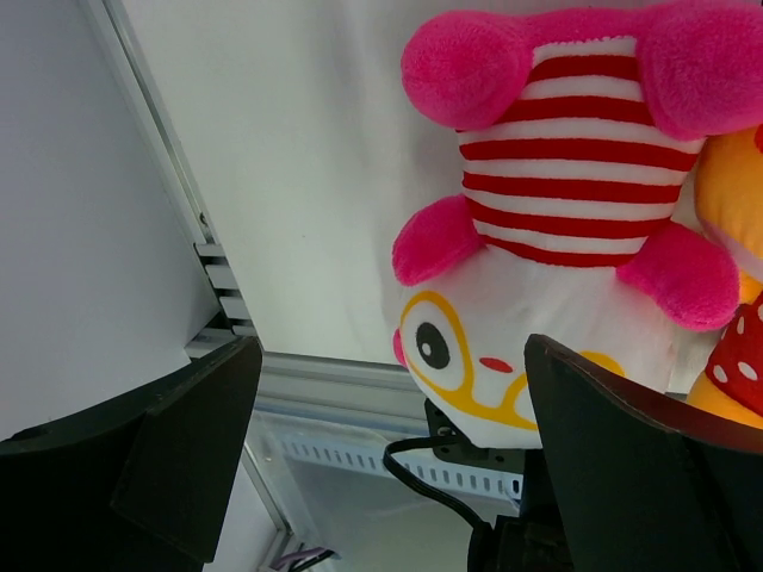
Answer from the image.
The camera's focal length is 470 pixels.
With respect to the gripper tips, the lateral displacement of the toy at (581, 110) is 6 centimeters right.
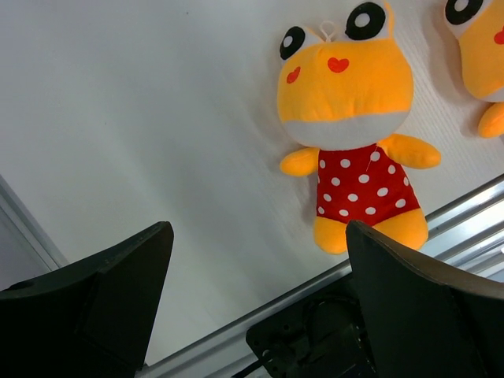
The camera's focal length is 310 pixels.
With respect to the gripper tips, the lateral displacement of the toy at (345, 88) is 6 centimeters right.
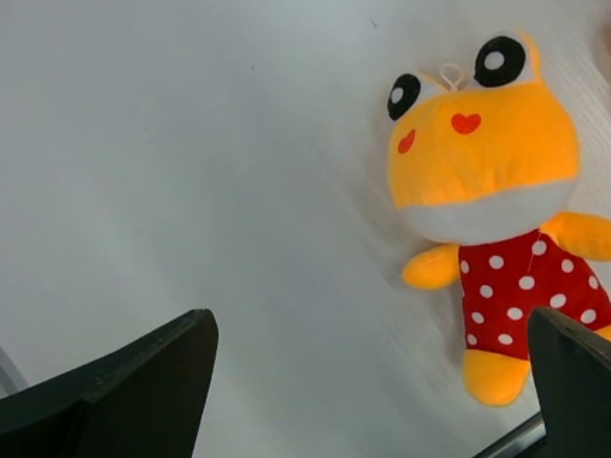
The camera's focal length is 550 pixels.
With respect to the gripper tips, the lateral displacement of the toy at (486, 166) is 6 centimeters right.
